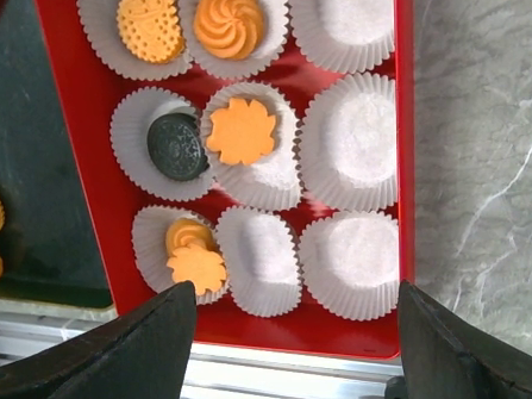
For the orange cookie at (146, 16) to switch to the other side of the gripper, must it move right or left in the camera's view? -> Right.
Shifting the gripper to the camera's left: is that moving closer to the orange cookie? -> Yes.
